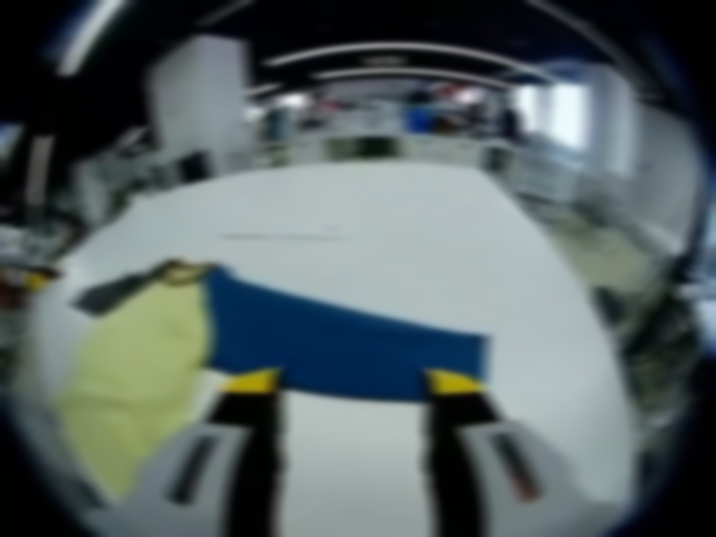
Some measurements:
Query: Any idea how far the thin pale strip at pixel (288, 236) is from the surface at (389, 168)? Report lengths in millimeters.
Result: 538 mm
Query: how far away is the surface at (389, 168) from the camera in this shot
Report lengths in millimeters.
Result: 806 mm
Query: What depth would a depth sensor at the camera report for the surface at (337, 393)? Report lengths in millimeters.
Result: 200 mm
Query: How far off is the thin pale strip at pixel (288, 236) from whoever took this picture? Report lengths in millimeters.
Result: 447 mm
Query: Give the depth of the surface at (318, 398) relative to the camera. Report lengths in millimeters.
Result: 197 mm
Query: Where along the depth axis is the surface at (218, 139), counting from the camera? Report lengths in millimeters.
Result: 2240 mm
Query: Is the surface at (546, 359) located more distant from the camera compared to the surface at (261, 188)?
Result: no
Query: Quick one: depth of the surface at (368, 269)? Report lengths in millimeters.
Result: 349 mm
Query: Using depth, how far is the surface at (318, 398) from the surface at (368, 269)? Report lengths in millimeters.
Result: 202 mm
